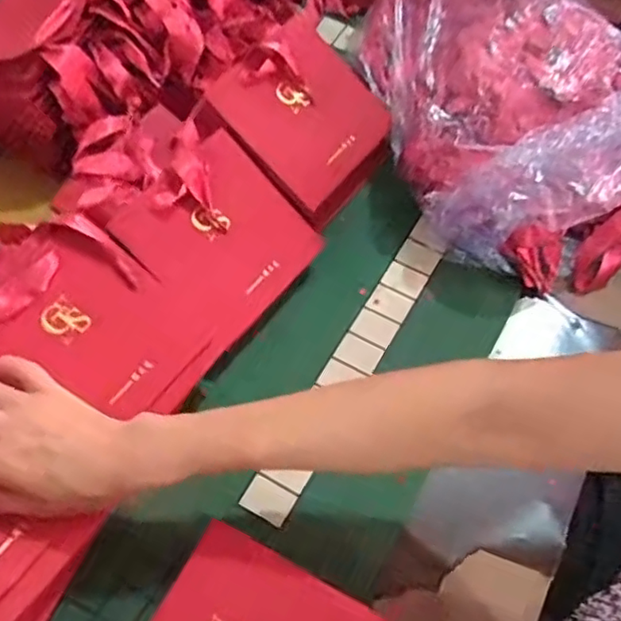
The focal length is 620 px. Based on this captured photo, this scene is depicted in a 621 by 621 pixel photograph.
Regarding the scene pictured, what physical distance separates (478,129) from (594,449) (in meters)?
0.333

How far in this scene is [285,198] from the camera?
0.576 meters

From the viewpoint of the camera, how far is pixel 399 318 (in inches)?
22.92

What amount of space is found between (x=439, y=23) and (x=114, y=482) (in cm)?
51.0

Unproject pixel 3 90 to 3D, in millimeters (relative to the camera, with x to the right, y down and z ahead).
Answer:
(-279, -199, 591)

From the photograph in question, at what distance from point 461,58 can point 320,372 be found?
0.308 m

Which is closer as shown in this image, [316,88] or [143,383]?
[143,383]

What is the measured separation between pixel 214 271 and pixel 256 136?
150 millimetres

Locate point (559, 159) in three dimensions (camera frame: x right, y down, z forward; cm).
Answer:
(21.1, -12.7, 53.0)

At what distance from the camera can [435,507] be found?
1.646 ft

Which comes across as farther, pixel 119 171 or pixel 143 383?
pixel 119 171

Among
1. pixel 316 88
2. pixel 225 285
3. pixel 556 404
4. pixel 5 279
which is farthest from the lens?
pixel 316 88

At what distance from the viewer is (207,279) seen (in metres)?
0.530

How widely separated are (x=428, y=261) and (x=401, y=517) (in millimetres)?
249

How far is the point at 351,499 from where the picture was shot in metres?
0.505

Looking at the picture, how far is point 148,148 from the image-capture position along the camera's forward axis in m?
0.544

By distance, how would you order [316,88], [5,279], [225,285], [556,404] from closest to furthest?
[556,404] → [5,279] → [225,285] → [316,88]

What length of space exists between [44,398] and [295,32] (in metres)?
0.394

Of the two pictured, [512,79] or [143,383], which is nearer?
[143,383]

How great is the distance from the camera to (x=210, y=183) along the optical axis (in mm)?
544

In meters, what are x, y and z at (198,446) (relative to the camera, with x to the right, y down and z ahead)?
(-0.071, 0.087, 0.391)

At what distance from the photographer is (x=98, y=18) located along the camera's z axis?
61.0 cm

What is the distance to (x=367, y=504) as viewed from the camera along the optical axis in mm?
504
